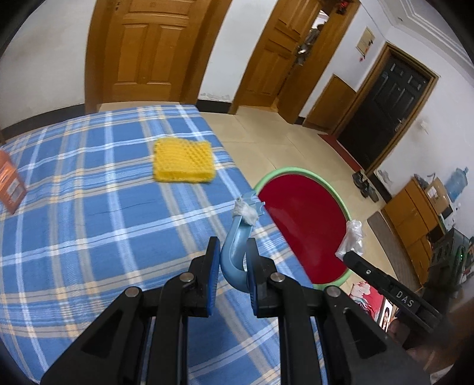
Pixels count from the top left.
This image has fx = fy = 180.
Jaw opening for the yellow sponge? Reply in plain English. I'd put it at 8.2 cm.
Who's closer to the camera, the yellow sponge or the bin? Reply in plain English. The yellow sponge sits closer.
